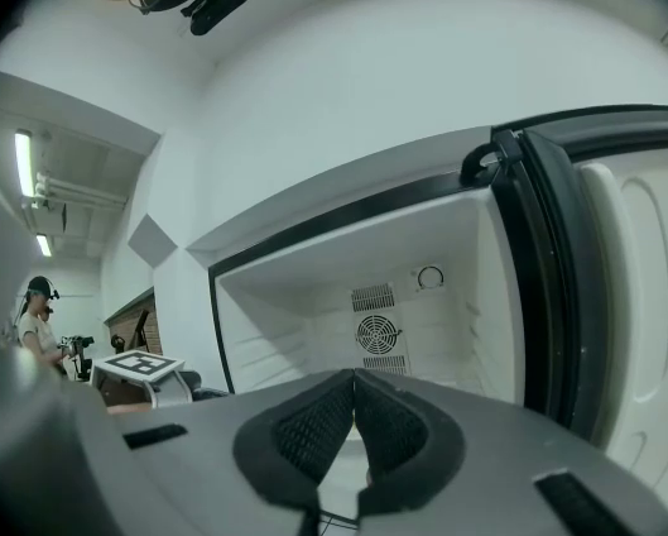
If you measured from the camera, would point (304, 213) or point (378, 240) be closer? point (378, 240)
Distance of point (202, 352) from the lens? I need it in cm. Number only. 69.8
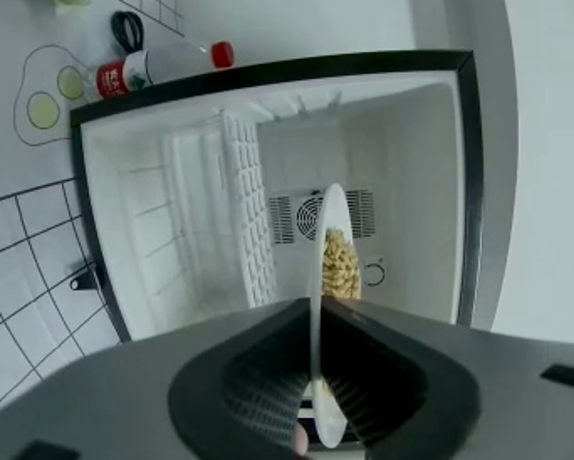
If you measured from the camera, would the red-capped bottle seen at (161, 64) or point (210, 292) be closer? red-capped bottle seen at (161, 64)
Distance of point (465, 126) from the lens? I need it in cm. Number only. 18.5
